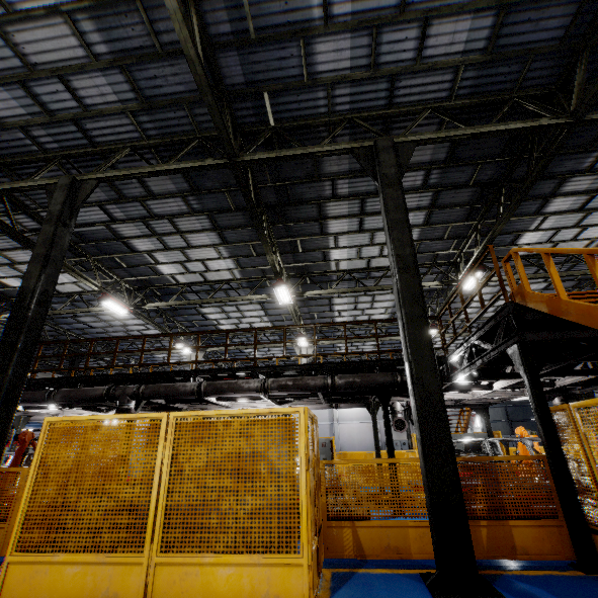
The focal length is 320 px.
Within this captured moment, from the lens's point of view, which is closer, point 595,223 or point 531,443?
point 595,223

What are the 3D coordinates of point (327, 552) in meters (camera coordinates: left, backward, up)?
(-0.48, -5.37, -4.32)

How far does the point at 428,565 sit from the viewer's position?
16.1 feet

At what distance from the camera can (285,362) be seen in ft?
100

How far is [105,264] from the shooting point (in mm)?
14059

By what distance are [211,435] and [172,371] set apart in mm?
6936

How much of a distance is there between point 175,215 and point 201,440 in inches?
345

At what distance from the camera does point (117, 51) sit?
673cm

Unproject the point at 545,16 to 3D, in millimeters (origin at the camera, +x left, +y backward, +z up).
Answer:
(-4731, -6321, 5395)

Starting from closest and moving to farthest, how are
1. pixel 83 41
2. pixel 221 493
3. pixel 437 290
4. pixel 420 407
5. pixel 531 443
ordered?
pixel 221 493 < pixel 420 407 < pixel 83 41 < pixel 437 290 < pixel 531 443

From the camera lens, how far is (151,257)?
44.3 feet

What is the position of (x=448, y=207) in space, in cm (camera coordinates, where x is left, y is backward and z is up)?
(-511, -1110, 309)

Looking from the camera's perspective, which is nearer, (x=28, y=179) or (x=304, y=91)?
(x=304, y=91)

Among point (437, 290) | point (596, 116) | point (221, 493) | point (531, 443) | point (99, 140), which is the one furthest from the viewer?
point (531, 443)

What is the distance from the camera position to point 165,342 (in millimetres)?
23934

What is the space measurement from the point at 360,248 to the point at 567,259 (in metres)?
8.90

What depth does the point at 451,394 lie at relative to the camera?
42.8ft

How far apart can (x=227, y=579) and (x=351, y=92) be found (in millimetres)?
9166

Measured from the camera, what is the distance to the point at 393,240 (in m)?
6.19

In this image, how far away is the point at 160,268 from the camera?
47.4 feet

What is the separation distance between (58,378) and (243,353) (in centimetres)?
1664

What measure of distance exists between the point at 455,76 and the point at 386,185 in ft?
10.3
